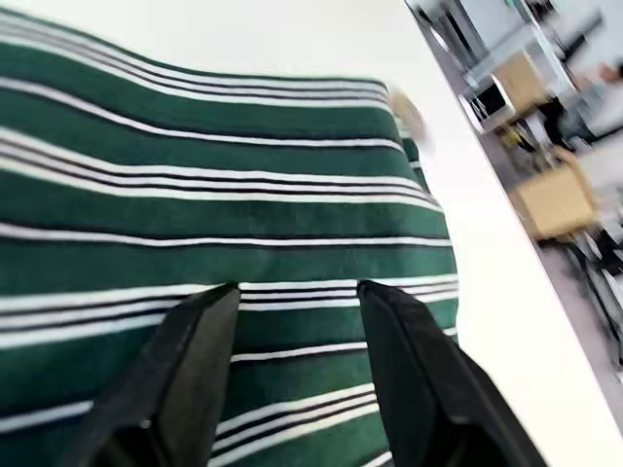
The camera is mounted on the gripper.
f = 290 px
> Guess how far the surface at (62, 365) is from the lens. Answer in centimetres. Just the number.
7.6
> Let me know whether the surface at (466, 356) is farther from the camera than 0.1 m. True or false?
false
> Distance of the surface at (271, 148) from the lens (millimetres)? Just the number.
131
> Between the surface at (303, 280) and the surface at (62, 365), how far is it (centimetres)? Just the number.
7.6
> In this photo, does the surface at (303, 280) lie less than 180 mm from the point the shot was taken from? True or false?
true
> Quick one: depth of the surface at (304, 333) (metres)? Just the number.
0.112
